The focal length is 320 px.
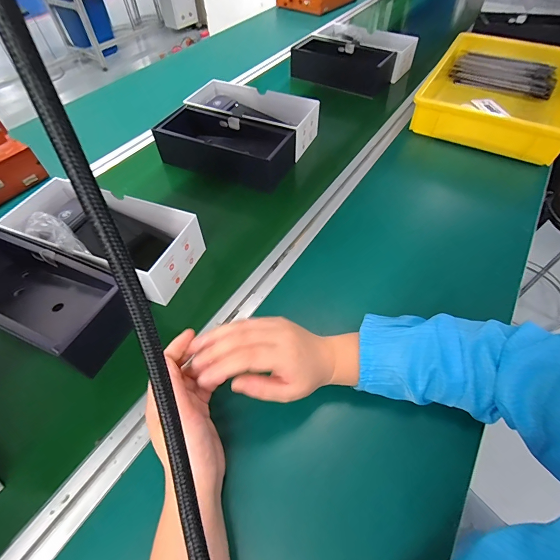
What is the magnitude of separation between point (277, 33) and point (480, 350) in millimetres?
1449

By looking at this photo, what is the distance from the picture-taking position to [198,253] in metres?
0.487

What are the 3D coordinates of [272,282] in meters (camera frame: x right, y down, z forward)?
(-0.011, 0.003, 0.465)

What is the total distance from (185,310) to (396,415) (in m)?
0.329

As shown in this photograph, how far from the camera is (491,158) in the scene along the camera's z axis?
636 millimetres

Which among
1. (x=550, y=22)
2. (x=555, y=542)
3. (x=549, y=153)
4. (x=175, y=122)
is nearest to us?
(x=555, y=542)

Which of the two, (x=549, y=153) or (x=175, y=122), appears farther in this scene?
(x=175, y=122)

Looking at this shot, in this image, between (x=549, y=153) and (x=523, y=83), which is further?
(x=523, y=83)

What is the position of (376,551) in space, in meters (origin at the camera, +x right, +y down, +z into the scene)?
(0.086, 0.243, 0.284)

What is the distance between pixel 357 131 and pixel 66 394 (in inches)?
36.06

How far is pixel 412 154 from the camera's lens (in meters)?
0.654

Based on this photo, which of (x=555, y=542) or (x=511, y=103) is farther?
(x=511, y=103)

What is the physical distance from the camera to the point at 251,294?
1.523 feet

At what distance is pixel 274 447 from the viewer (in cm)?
33.5

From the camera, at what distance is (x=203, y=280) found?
504 millimetres

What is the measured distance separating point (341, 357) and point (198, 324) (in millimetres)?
269

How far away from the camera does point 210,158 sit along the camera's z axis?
1.929 feet

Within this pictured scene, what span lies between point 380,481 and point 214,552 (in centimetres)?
16.3

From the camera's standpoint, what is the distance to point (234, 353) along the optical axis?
27.9cm

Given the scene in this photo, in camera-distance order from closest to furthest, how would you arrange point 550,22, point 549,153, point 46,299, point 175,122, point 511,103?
point 46,299 < point 549,153 < point 175,122 < point 511,103 < point 550,22

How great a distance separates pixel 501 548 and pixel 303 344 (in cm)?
20.5

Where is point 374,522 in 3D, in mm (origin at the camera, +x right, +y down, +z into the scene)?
(88, 226, 296)

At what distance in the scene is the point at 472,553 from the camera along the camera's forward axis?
0.239 meters
